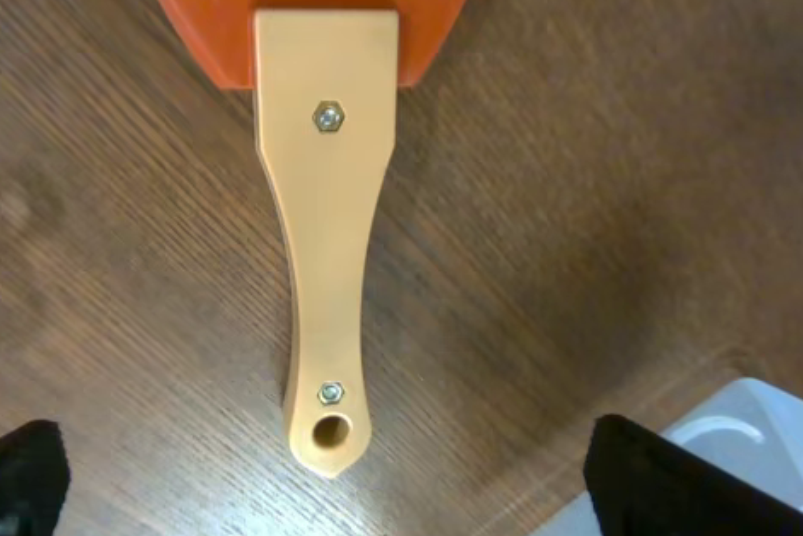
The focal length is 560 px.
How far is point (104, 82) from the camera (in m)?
0.137
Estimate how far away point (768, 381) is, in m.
0.209
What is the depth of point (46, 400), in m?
0.158
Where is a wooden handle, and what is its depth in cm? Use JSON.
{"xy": [326, 48], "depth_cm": 13.0}
